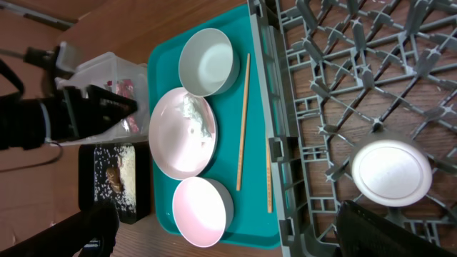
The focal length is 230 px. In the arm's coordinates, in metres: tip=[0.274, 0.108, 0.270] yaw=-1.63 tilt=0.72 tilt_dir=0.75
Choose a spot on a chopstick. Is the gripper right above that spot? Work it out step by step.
Chopstick: at (248, 63)
Where the gripper would land: (329, 160)
Gap right in the image ≈ -0.132 m
Gap up in the image ≈ 0.160 m
Image right, in the arm's axes = (cos(yaw), sin(yaw)) = (cos(-1.63), sin(-1.63)) = (-0.059, -0.998)
Image up, in the arm's axes = (-sin(yaw), cos(yaw)) = (0.998, -0.059)
Move = gap right * image right + gap up * image up = -0.132 * (-0.059, -0.998) + 0.160 * (0.998, -0.059) = (0.167, 0.122) m
Goal = tip + move = (0.274, 0.108) + (0.167, 0.122) = (0.441, 0.230) m
Distance to move = sqrt(0.167^2 + 0.122^2) = 0.207 m
Lined up (within 0.02 m)? 0.207 >= 0.02, so no
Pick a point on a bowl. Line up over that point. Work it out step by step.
Bowl: at (208, 59)
Where the gripper would land: (329, 160)
Gap right in the image ≈ -0.215 m
Gap up in the image ≈ 0.180 m
Image right, in the arm's axes = (cos(yaw), sin(yaw)) = (cos(-1.63), sin(-1.63)) = (-0.059, -0.998)
Image up, in the arm's axes = (-sin(yaw), cos(yaw)) = (0.998, -0.059)
Move = gap right * image right + gap up * image up = -0.215 * (-0.059, -0.998) + 0.180 * (0.998, -0.059) = (0.192, 0.204) m
Goal = tip + move = (0.274, 0.108) + (0.192, 0.204) = (0.466, 0.312) m
Distance to move = sqrt(0.192^2 + 0.204^2) = 0.280 m
Lined up to begin with (within 0.02 m)? 0.280 >= 0.02, so no
